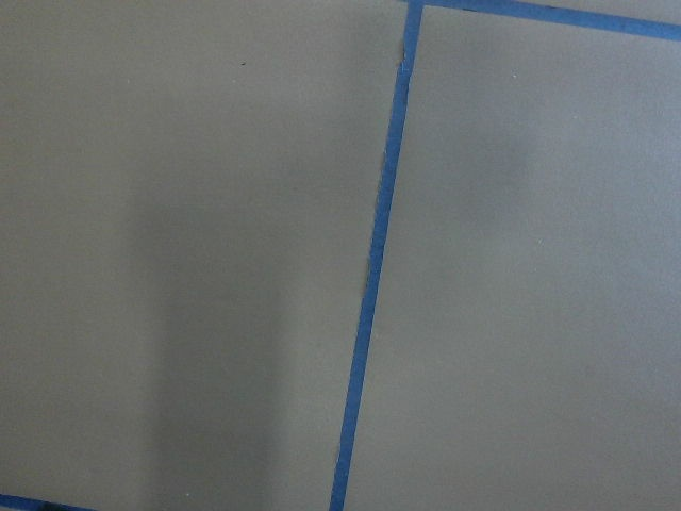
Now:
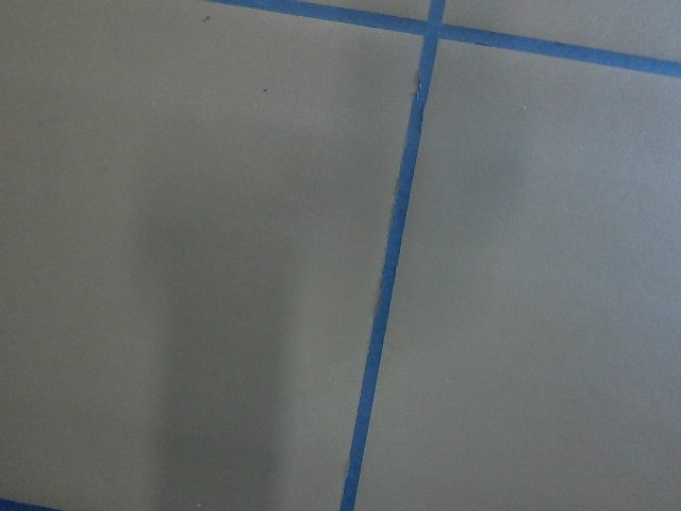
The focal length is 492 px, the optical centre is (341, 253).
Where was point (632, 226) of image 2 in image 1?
[629, 198]
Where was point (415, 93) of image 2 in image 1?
[400, 63]
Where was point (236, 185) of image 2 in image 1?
[216, 165]
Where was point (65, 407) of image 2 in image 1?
[49, 396]
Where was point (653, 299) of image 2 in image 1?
[651, 274]
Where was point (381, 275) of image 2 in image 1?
[369, 254]
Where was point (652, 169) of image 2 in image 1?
[649, 138]
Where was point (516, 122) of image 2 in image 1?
[506, 92]
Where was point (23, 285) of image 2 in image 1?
[1, 273]
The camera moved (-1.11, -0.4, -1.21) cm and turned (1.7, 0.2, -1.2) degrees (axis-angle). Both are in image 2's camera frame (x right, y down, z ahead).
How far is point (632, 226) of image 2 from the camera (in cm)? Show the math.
Same point in image 1: (629, 198)
Lens distortion: small
With the camera's turn undone = (629, 198) rotated by (-1.7, -0.2, 1.2) degrees = (627, 219)
Shift in y = 219 - 226 = -7 px, too small to triangulate
Depth ≈ 35.1 cm
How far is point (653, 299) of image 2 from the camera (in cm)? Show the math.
Same point in image 1: (651, 274)
Lens distortion: small
With the camera's turn undone = (651, 274) rotated by (-1.7, -0.2, 1.2) degrees = (649, 295)
Shift in x = 649 - 653 = -4 px, too small to triangulate
Depth ≈ 35.4 cm
